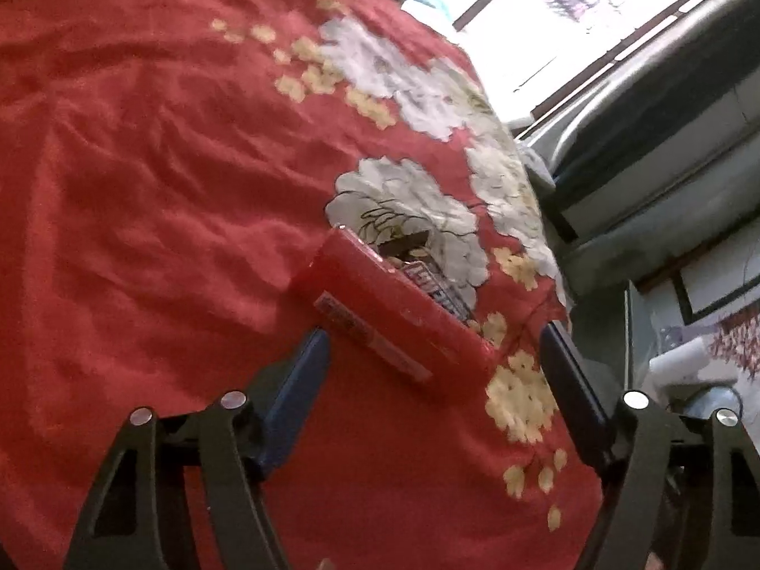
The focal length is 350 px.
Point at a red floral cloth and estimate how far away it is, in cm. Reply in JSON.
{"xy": [197, 98], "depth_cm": 13.1}
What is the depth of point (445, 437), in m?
0.143
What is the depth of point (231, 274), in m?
0.118
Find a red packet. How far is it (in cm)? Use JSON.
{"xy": [360, 292], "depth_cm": 12.9}
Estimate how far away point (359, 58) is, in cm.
26.7
